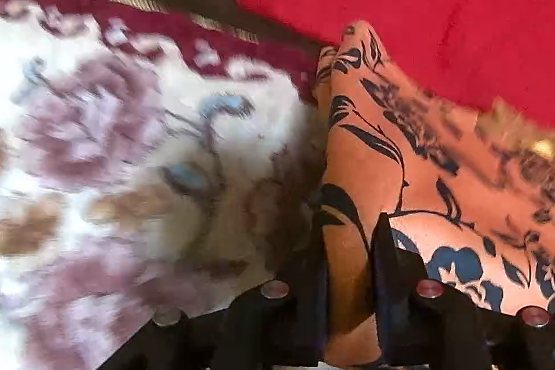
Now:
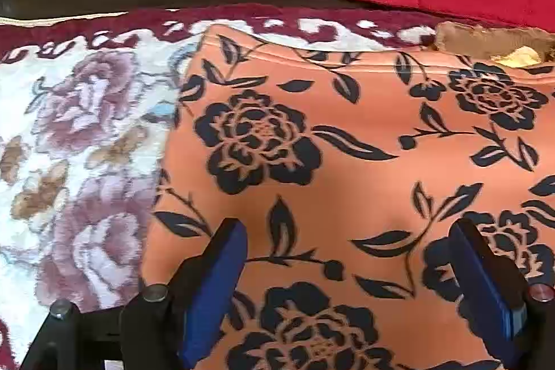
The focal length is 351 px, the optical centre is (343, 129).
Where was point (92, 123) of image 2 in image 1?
[96, 156]
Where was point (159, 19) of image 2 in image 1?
[190, 34]
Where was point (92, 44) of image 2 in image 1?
[106, 38]
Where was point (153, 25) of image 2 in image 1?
[182, 41]
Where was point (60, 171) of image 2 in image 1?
[52, 208]
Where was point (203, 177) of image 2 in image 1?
hidden
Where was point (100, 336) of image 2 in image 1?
on the gripper
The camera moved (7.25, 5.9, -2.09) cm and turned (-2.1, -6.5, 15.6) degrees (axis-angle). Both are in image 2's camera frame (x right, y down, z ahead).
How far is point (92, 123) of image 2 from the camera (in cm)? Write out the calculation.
Match in image 1: (96, 156)
Lens distortion: too large to triangulate
Depth ≈ 24.1 cm
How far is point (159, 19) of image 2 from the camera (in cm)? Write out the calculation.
Match in image 1: (190, 34)
Lens distortion: too large to triangulate
Depth ≈ 34.5 cm
